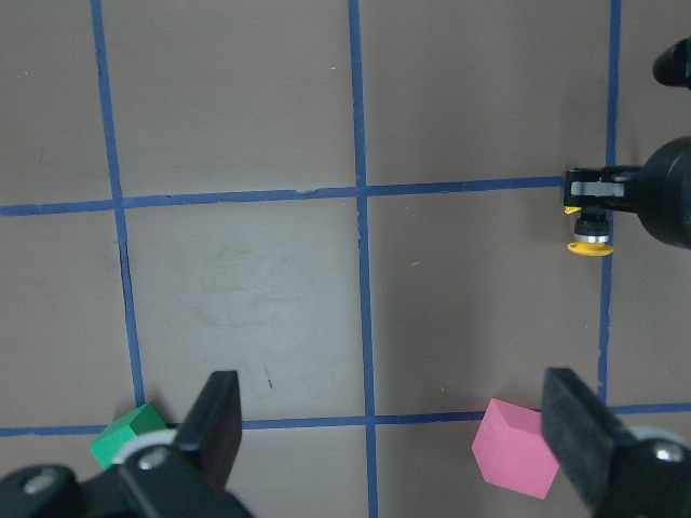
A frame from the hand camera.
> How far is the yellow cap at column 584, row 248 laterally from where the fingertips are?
192 millimetres to the right.
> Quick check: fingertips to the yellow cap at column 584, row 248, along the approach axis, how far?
Approximately 308 millimetres.
